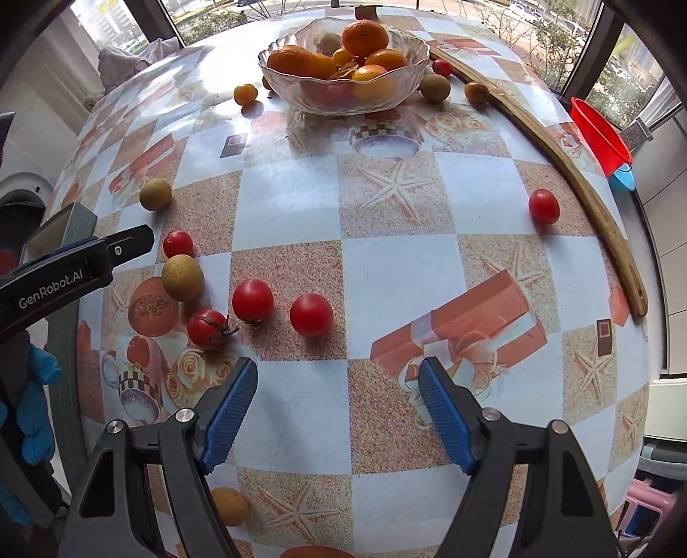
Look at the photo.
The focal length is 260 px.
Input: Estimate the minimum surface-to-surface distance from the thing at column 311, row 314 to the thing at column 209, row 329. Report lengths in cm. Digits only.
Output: 2.9
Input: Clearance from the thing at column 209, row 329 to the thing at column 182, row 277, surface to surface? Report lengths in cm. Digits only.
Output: 1.4
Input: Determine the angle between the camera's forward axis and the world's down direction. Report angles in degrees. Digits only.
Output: 16
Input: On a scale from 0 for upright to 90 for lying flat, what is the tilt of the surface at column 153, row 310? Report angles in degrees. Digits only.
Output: 90
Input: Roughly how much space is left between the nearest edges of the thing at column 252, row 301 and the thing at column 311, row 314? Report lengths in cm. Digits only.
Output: 1.2
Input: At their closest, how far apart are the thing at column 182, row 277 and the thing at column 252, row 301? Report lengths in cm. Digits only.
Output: 2.6
